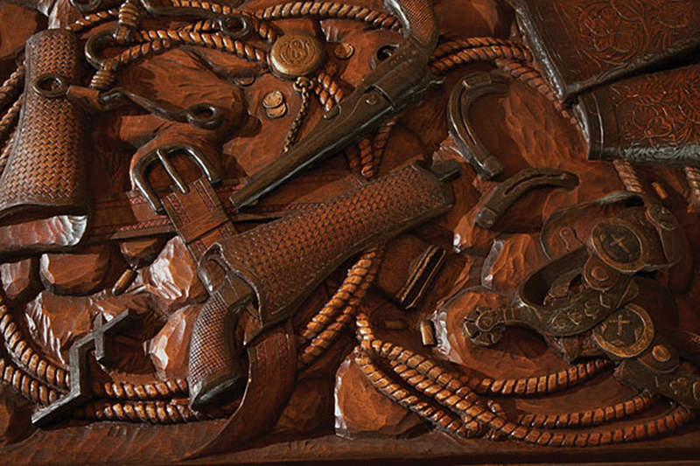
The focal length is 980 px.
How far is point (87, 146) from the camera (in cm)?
111.0
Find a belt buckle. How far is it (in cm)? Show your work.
Location: (170, 170)
Edge pixels: (132, 181), (208, 160)
Span in pixels = sqrt((208 - 132)^2 + (181 - 160)^2) = 79 px
Physical span ≈ 8.6 cm
Distance = focal length * physical span / span in pixels = 980 * 8.6 / 79 = 106.7 cm
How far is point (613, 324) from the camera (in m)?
1.00
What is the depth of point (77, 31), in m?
1.18
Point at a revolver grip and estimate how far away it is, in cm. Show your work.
Location: (214, 355)
Edge pixels: (212, 403), (218, 294)
Span in pixels = sqrt((218 - 212)^2 + (403 - 294)^2) = 109 px
Physical span ≈ 11.1 cm
Distance = focal length * physical span / span in pixels = 980 * 11.1 / 109 = 99.8 cm
